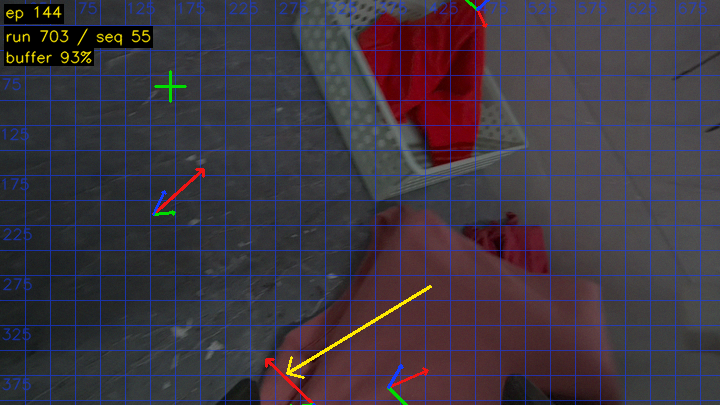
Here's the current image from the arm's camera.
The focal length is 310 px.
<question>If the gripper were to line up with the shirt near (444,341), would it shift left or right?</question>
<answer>right</answer>
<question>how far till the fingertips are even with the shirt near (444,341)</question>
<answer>about 4.2in</answer>
